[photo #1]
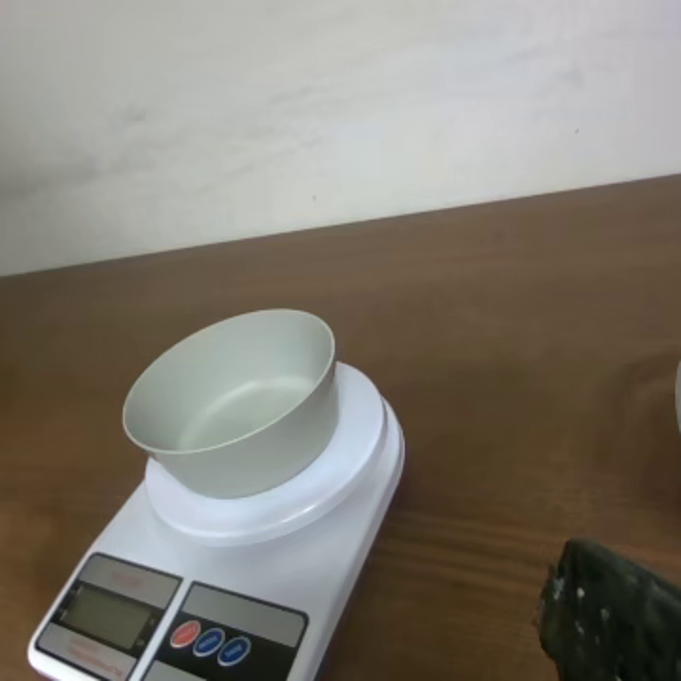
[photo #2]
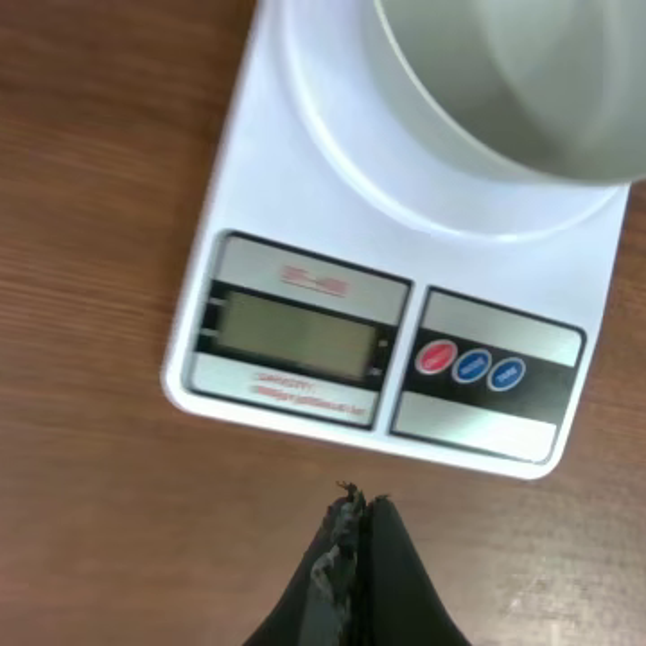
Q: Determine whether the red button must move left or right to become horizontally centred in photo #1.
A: right
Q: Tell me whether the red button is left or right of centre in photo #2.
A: right
